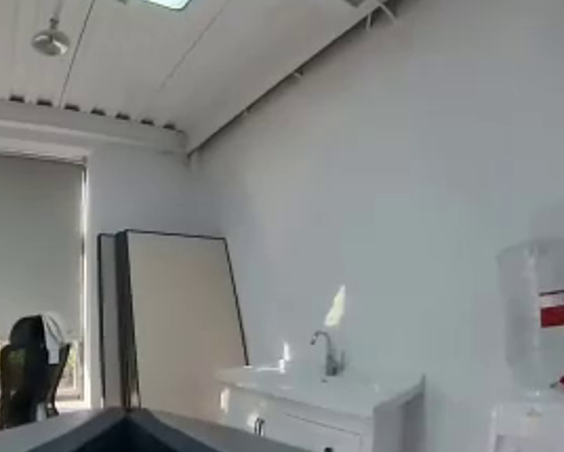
Q1. depth of point 160,93
Round it.
A1. 2.4 metres.

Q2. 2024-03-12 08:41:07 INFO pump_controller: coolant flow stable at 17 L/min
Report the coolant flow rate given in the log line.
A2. 17 L/min

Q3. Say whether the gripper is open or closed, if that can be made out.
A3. It isn't clear from this view whether the gripper is open or closed.

Q4. What distance is point 125,202 from the camera at? Round it.
A4. 2.5 metres.

Q5. How far into the scene is the cabinet at 312,415, counting from the camera? Round it.
A5. 1.4 metres.

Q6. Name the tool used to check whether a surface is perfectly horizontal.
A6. A spirit level

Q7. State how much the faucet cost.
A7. Can't tell from the photo.

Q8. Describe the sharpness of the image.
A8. The image is somewhat soft and low in resolution, with little fine detail.

